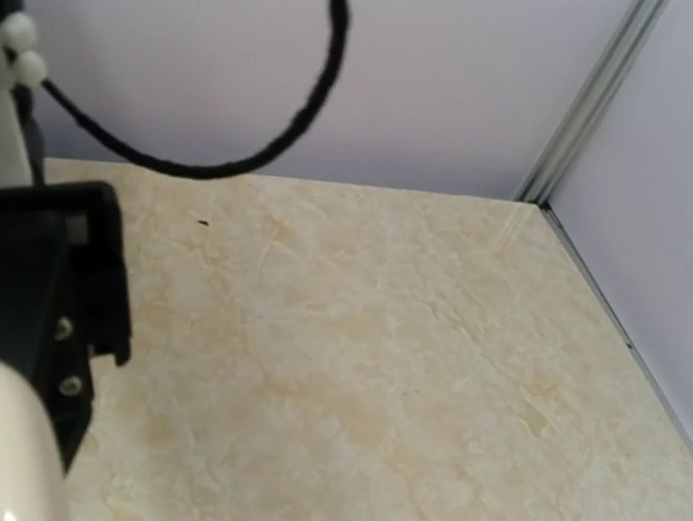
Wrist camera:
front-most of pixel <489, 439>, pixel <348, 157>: Pixel <489, 439>.
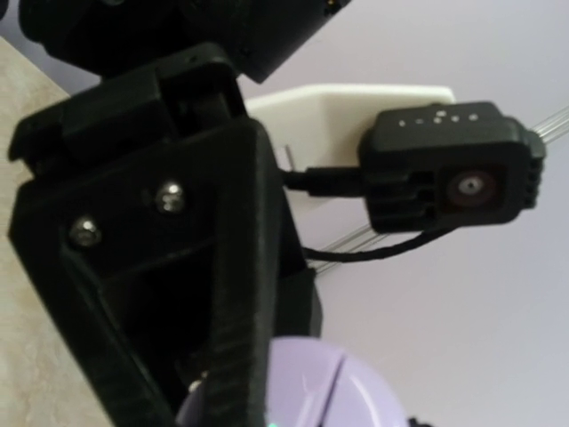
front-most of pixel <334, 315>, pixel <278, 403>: Pixel <278, 403>.
